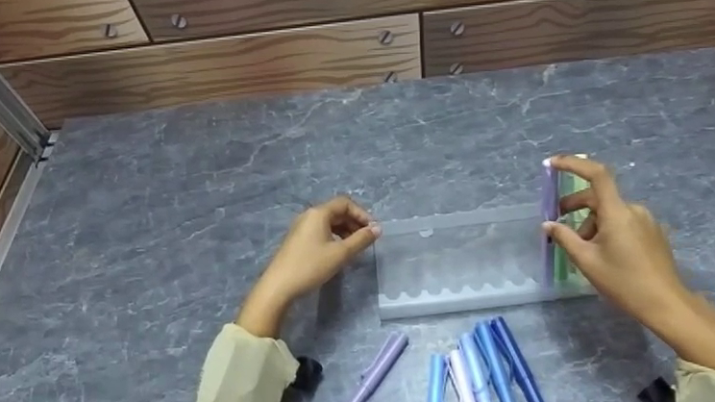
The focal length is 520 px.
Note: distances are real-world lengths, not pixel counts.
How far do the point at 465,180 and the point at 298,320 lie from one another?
0.847 feet

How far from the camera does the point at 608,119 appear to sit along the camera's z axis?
659 millimetres

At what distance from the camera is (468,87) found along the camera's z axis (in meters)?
0.725

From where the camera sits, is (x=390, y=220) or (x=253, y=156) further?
(x=253, y=156)

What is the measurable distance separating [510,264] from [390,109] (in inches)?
10.96

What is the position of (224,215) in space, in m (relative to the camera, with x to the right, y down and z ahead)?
(-0.165, 0.018, 0.649)

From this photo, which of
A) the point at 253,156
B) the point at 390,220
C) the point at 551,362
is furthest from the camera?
the point at 253,156

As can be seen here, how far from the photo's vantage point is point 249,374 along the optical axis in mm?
424

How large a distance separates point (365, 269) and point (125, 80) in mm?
454

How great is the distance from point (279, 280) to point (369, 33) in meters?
0.385

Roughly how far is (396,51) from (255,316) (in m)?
0.426

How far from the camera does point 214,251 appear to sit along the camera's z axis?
2.028ft

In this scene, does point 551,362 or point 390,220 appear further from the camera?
point 390,220

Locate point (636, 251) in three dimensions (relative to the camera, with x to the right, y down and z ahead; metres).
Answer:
(0.205, 0.037, 0.381)

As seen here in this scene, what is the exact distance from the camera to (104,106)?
791 millimetres

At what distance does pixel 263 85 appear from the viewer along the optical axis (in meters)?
0.767

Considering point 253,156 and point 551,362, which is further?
point 253,156

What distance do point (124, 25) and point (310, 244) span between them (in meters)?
0.420

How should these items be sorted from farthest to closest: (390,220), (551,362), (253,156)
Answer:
1. (253,156)
2. (390,220)
3. (551,362)

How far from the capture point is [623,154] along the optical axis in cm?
62.5

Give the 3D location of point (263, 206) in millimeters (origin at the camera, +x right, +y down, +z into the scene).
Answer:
(-116, 8, 647)

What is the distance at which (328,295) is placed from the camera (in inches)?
22.17

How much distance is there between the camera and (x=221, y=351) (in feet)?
1.418
